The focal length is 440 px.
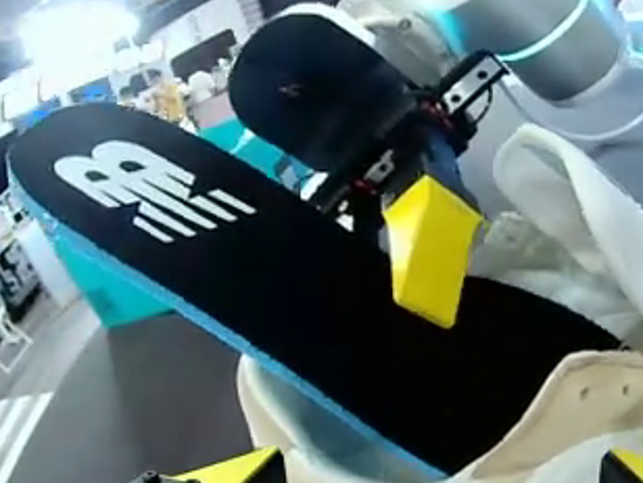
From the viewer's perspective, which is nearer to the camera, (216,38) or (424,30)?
(424,30)

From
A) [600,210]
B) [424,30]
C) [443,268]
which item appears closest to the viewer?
[600,210]

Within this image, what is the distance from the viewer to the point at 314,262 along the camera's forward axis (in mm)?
122

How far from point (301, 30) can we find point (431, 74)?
117mm

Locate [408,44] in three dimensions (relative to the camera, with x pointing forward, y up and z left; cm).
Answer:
(25.9, 12.6, -4.8)

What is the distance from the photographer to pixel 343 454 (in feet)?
0.435

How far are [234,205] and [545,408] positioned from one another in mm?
100

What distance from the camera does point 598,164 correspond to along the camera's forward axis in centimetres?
42.3

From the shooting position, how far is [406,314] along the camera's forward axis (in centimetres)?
12.5

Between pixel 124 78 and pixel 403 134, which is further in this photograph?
pixel 124 78

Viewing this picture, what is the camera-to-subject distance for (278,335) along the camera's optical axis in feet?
0.345

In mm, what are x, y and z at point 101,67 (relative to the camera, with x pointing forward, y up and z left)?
(5828, 2637, 3537)

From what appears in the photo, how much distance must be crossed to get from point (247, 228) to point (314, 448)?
0.072 meters

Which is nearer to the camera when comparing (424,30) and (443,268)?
(443,268)

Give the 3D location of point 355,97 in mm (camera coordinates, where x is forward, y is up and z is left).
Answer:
(191, 64, -13)

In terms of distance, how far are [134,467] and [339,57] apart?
31.8 cm

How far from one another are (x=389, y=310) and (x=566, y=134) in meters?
0.530

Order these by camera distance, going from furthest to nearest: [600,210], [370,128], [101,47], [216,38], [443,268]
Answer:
[216,38]
[101,47]
[370,128]
[443,268]
[600,210]

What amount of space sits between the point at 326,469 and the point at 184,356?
1.018 ft

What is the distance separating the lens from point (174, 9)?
620.2 cm

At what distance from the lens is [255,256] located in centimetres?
11.4

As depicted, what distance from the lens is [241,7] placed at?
6214 mm

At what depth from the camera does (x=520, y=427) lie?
101mm
